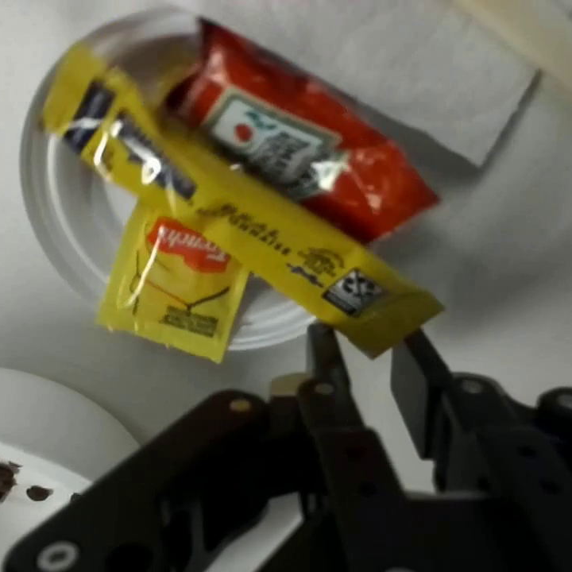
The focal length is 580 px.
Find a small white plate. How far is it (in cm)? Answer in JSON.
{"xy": [80, 207], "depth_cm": 17.0}
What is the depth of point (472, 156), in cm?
14.2
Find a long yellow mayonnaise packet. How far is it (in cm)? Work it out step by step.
Position in the image: (154, 160)
Edges: (54, 81), (406, 335)
Span in pixels = sqrt((406 - 54)^2 + (335 - 81)^2) = 434 px
Real span ≈ 10.1 cm
Distance from the camera = focal length * real span / span in pixels = 580 * 10.1 / 434 = 13.5 cm
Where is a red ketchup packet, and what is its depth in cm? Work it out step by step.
Position in the image: (264, 110)
Edges: (198, 71), (417, 214)
Span in pixels = sqrt((417 - 198)^2 + (214 - 71)^2) = 262 px
Real span ≈ 5.9 cm
Distance from the camera = focal length * real span / span in pixels = 580 * 5.9 / 262 = 13.1 cm
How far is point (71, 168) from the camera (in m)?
0.162
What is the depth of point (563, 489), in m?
0.088
